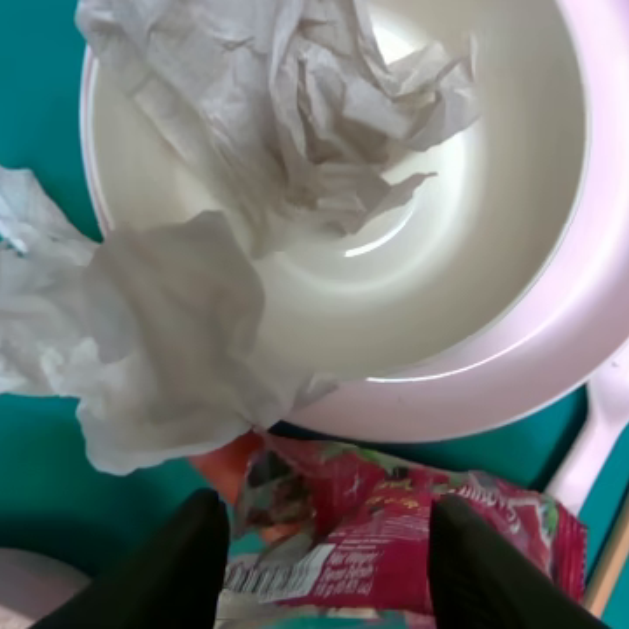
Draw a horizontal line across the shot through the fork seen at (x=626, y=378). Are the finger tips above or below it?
Below.

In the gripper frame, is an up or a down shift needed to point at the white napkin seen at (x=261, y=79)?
up

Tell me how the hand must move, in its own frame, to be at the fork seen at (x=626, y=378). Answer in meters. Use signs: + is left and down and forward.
(-0.100, 0.030, 0.090)

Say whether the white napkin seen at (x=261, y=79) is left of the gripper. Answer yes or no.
Yes.

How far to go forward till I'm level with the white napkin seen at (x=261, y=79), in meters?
0.062

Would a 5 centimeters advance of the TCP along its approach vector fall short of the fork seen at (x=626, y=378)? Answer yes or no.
Yes.

